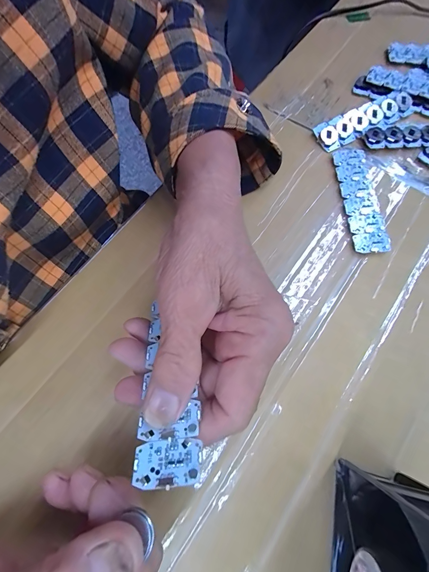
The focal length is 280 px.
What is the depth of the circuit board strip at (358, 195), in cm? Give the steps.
Opposite edges: (346, 149), (374, 253)
True size ≈ 9.7 cm
Size in the image = √((374 - 346)² + (253 - 149)²) = 108 px
Depth = focal length × true size / size in the image = 280 × 9.7 / 108 = 25.1 cm
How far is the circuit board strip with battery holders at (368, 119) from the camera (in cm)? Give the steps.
Opposite edges: (317, 141), (412, 99)
True size ≈ 10.4 cm
Size in the image = √((412 - 317)² + (141 - 99)²) = 104 px
Depth = focal length × true size / size in the image = 280 × 10.4 / 104 = 28.0 cm
